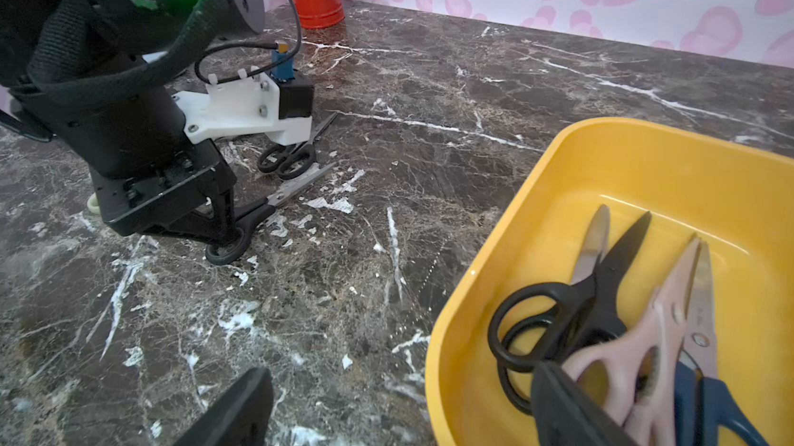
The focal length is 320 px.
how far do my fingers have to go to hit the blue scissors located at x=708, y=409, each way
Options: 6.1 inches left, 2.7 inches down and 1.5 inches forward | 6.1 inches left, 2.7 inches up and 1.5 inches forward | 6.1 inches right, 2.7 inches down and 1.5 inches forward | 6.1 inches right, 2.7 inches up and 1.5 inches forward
6.1 inches right, 2.7 inches down and 1.5 inches forward
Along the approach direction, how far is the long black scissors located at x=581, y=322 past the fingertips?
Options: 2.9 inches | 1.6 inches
2.9 inches
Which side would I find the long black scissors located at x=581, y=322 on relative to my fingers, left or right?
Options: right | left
right
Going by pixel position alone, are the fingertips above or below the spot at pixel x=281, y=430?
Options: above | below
above
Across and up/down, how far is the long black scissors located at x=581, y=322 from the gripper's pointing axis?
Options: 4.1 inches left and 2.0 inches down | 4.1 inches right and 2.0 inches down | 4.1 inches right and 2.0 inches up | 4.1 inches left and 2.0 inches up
4.1 inches right and 2.0 inches down
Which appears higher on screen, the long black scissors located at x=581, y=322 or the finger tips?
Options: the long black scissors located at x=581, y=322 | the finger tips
the long black scissors located at x=581, y=322
